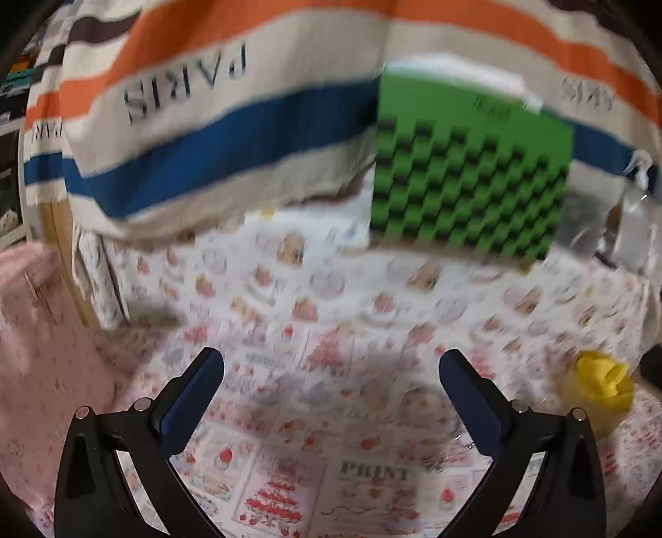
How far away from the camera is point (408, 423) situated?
19.1 centimetres

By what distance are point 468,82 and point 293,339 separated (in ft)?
1.052

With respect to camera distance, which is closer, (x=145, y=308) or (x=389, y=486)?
(x=389, y=486)

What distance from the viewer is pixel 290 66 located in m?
0.155

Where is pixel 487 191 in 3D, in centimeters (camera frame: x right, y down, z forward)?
(12.3, -6.6, 16.1)

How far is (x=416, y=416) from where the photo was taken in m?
0.198

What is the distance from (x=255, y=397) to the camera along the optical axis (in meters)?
0.213

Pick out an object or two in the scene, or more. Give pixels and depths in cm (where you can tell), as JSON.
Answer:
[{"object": "pink bag", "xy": [41, 352]}, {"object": "green checkered tissue box", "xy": [468, 178], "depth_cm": 16.1}]

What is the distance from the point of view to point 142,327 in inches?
12.73

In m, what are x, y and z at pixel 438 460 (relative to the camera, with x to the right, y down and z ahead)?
(0.090, 0.152, 0.154)

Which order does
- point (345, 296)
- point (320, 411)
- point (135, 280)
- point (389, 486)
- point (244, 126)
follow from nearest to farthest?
point (389, 486)
point (244, 126)
point (320, 411)
point (345, 296)
point (135, 280)

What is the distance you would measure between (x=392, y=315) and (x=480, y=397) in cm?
19.7

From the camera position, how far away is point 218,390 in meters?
0.215

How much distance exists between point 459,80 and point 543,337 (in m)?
0.312

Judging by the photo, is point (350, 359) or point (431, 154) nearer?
point (431, 154)

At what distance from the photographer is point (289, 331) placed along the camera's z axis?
294 millimetres

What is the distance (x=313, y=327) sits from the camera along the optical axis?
292 mm

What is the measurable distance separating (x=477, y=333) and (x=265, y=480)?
0.262 meters
